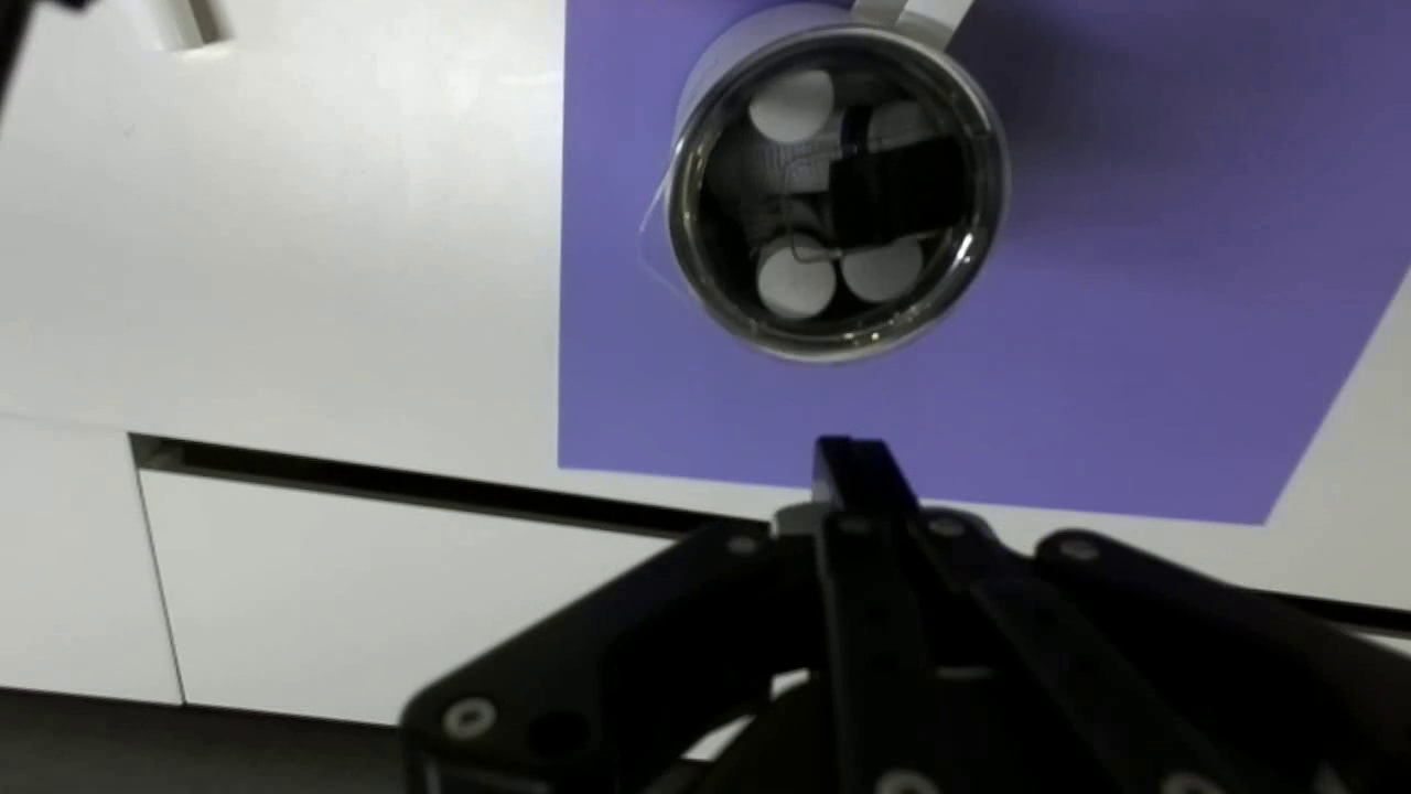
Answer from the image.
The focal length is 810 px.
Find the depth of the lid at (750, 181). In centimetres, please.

Maybe 21.0 cm.

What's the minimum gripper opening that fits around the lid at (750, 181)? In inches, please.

Close to 3.3 in.

